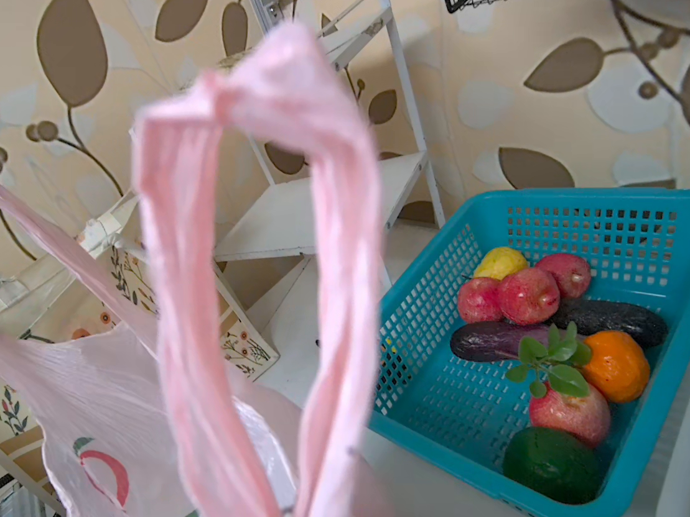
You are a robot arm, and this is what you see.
how wide would u say the blue basket is
A. 10.4 inches B. 16.4 inches C. 6.5 inches D. 26.1 inches
Answer: A
Which is closest to the camera between the red fruit located at (530, 295) and the yellow fruit located at (493, 266)?
A. the yellow fruit B. the red fruit
Answer: B
dist the red fruit located at (530, 295) to the yellow fruit located at (493, 266)?
A. 5.9 inches B. 3.5 inches
Answer: B
How far does the blue basket lie from the point of view of this shot?
A. 17.0 inches B. 35.2 inches
Answer: A
